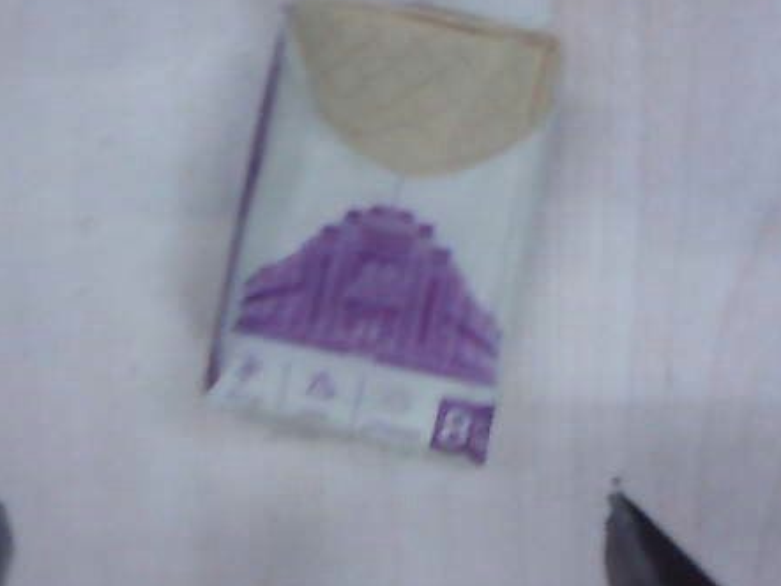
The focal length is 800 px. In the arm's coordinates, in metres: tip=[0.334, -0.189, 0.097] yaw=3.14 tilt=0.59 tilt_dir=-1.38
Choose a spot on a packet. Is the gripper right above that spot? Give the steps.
Packet: pixel (380, 269)
Going straight down, the gripper lands at: (356, 438)
Error right in the image ≈ 0.004 m
Error up in the image ≈ 0.029 m
Image right, in the arm's axes = (cos(yaw), sin(yaw)) = (cos(3.14), sin(3.14)) = (-1.000, 0.002)
Image up, in the arm's axes = (-sin(yaw), cos(yaw)) = (-0.002, -1.000)
Move = error right * image right + error up * image up = 0.004 * (-1.000, 0.002) + 0.029 * (-0.002, -1.000) = (-0.004, -0.029) m
New position = tip + move = (0.334, -0.189) + (-0.004, -0.029) = (0.330, -0.218) m
Distance to move = sqrt((-0.004)^2 + (-0.029)^2) = 0.029 m
Lined up (within 0.02 m)? 0.029 >= 0.02, so no
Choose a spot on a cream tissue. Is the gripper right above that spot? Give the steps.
Cream tissue: pixel (424, 101)
Going straight down, the gripper lands at: (356, 438)
Error right in the image ≈ 0.011 m
Error up in the image ≈ 0.059 m
Image right, in the arm's axes = (cos(yaw), sin(yaw)) = (cos(3.14), sin(3.14)) = (-1.000, 0.002)
Image up, in the arm's axes = (-sin(yaw), cos(yaw)) = (-0.002, -1.000)
Move = error right * image right + error up * image up = 0.011 * (-1.000, 0.002) + 0.059 * (-0.002, -1.000) = (-0.011, -0.059) m
New position = tip + move = (0.334, -0.189) + (-0.011, -0.059) = (0.323, -0.248) m
Distance to move = sqrt((-0.011)^2 + (-0.059)^2) = 0.060 m
Lined up (within 0.02 m)? 0.060 >= 0.02, so no
